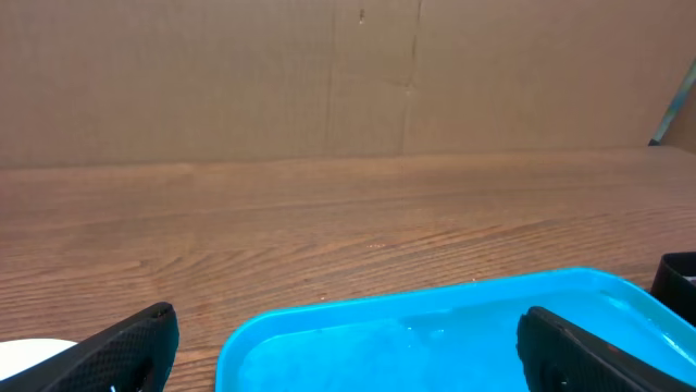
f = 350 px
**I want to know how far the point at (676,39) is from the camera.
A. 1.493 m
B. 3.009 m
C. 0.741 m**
C. 0.741 m

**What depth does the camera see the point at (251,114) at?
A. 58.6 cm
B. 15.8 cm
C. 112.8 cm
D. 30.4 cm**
A. 58.6 cm

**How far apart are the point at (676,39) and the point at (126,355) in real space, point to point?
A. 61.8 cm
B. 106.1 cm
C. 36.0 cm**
B. 106.1 cm

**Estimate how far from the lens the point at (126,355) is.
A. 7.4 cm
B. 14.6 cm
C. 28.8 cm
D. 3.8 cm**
A. 7.4 cm

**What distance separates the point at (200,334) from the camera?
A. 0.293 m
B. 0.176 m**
A. 0.293 m

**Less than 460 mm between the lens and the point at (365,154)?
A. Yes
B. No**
B. No

